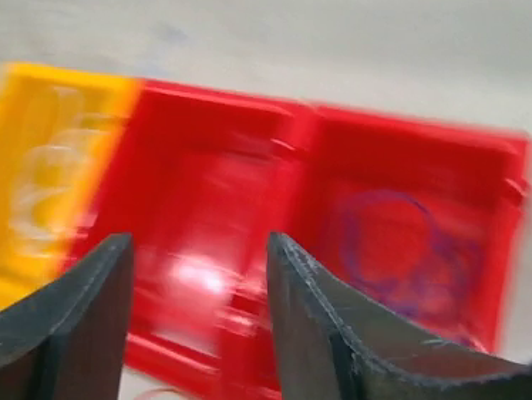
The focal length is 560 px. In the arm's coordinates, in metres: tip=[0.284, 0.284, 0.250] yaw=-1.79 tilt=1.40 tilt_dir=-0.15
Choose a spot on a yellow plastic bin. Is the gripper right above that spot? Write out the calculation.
Yellow plastic bin: at (30, 168)
Going straight down, the gripper lands at: (339, 382)
Error right in the image ≈ -0.218 m
Error up in the image ≈ 0.169 m
Image right, in the arm's axes = (cos(yaw), sin(yaw)) = (cos(-1.79), sin(-1.79)) = (-0.217, -0.976)
Image up, in the arm's axes = (-sin(yaw), cos(yaw)) = (0.976, -0.217)
Move = error right × image right + error up × image up = -0.218 × (-0.217, -0.976) + 0.169 × (0.976, -0.217) = (0.212, 0.176) m
Target = tip + move = (0.284, 0.284) + (0.212, 0.176) = (0.496, 0.460) m
Length of the move = √(0.212² + 0.176²) = 0.276 m
Lined up (within 0.02 m)? 0.276 ≥ 0.02, so no
